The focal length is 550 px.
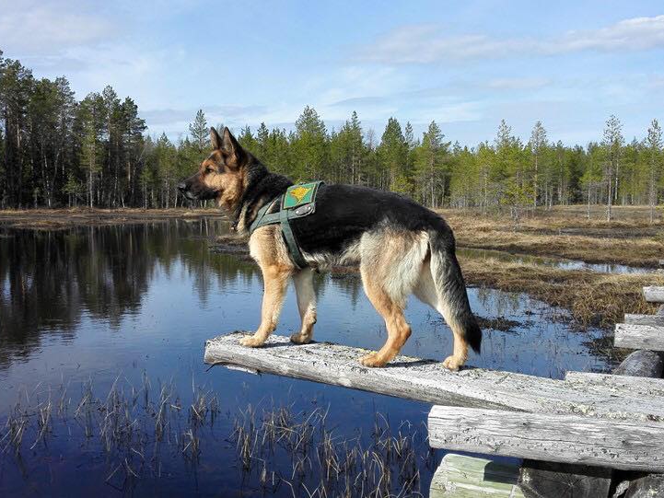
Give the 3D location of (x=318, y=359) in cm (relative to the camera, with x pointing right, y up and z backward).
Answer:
(-13, -108, -542)

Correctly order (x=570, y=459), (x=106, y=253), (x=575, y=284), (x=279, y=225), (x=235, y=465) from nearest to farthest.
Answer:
(x=570, y=459)
(x=279, y=225)
(x=235, y=465)
(x=575, y=284)
(x=106, y=253)

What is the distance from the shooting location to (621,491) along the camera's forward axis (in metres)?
3.96

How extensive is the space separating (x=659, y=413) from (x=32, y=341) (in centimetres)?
1492

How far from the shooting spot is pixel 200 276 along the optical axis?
25.7m

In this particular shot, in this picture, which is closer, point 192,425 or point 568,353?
point 192,425

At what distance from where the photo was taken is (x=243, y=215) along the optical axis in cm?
654

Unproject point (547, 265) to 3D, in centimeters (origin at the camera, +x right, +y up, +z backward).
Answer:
(1166, -90, -2969)

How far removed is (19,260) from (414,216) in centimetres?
2963

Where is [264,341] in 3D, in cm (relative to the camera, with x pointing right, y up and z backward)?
(-74, -102, -611)

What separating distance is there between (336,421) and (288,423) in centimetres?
92

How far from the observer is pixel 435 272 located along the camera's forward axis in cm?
522

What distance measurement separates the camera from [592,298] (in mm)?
18434

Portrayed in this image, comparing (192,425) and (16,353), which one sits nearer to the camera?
(192,425)

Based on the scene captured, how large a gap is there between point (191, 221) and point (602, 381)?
71.4 m

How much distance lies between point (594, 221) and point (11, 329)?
218 feet

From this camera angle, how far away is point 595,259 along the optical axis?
1281 inches

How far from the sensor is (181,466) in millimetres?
8405

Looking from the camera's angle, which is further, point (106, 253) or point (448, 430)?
point (106, 253)

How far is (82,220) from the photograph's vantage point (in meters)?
65.9

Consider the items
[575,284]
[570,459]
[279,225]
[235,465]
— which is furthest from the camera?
[575,284]

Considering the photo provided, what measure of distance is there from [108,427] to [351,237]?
618 cm

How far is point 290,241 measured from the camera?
5.91 meters
